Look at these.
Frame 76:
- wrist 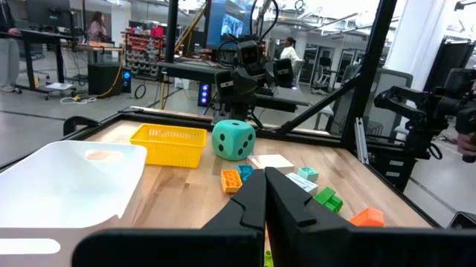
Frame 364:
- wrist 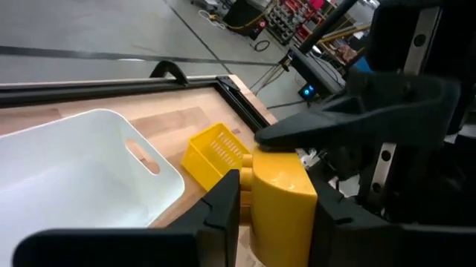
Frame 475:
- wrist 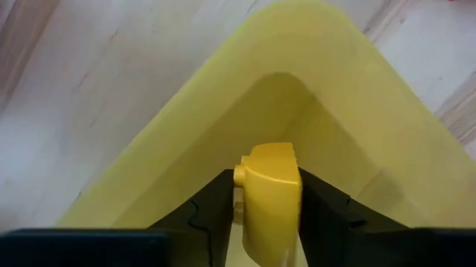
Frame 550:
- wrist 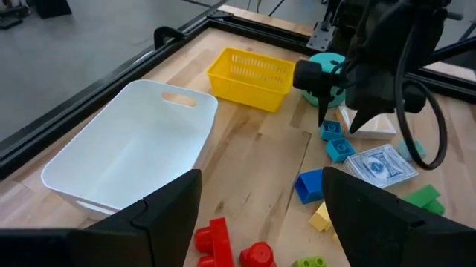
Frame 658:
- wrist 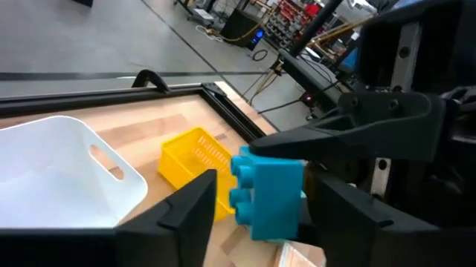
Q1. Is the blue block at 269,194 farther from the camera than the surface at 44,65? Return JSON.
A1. {"result": false}

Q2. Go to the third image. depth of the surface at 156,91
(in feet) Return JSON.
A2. {"result_ft": 0.4}

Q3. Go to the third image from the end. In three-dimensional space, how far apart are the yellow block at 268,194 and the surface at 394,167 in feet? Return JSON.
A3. {"result_ft": 0.3}

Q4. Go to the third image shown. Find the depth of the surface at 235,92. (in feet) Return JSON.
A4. {"result_ft": 0.4}

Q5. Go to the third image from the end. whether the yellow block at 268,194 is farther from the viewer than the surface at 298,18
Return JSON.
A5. {"result": false}

